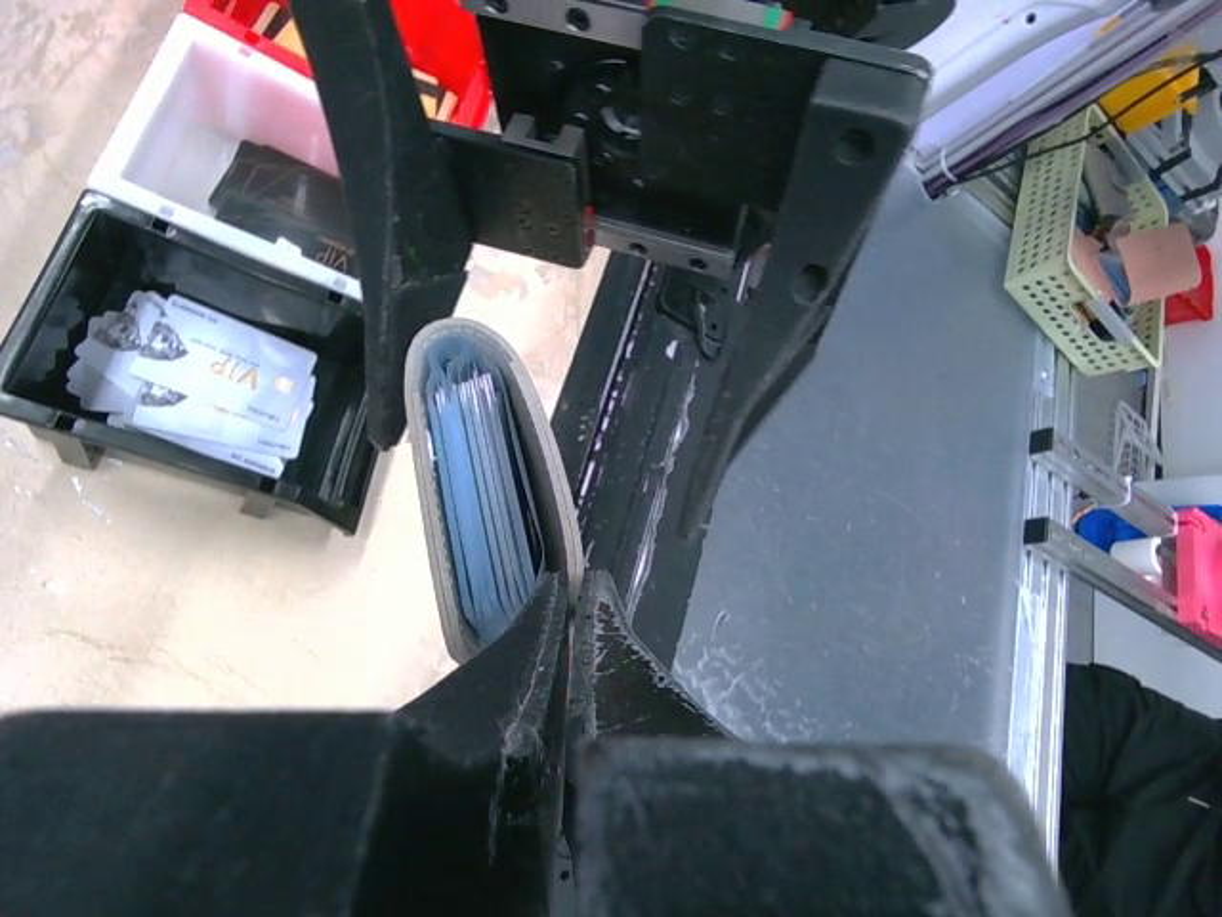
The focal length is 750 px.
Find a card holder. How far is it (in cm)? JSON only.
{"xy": [499, 511], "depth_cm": 15.7}
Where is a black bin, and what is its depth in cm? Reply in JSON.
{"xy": [117, 249], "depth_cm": 39.1}
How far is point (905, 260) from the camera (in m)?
0.809
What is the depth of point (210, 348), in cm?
42.7
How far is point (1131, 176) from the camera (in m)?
0.980
